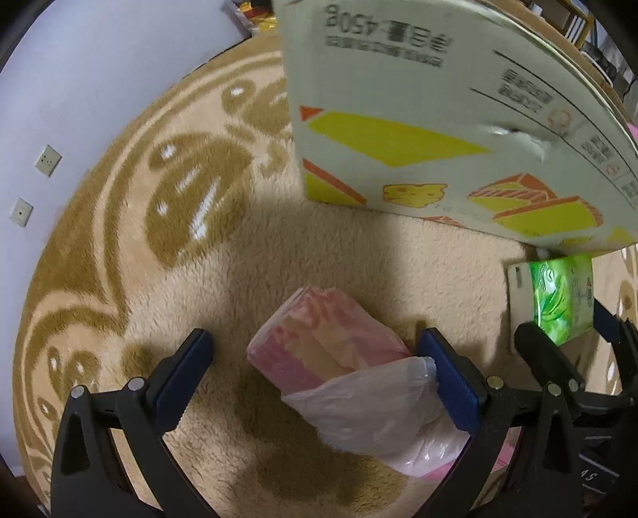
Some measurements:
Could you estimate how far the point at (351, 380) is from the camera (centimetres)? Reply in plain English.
The camera's distance to the point at (351, 380) comes out to 7.9 cm.
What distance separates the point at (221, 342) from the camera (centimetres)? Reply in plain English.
The point at (221, 342) has a depth from the camera of 10.8 cm.
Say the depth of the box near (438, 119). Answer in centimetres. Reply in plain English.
The camera sees the box near (438, 119) at a depth of 5.3 cm.
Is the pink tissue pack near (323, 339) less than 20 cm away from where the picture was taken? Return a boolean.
True
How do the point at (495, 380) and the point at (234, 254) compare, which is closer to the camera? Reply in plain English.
Of the point at (234, 254) and the point at (495, 380), the one nearer the lens is the point at (495, 380).
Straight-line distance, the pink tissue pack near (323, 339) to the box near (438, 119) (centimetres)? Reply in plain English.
The distance of the pink tissue pack near (323, 339) from the box near (438, 119) is about 8.2 cm.
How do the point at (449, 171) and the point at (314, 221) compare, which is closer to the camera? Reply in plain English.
Of the point at (449, 171) and the point at (314, 221), the shallower in depth is the point at (449, 171).
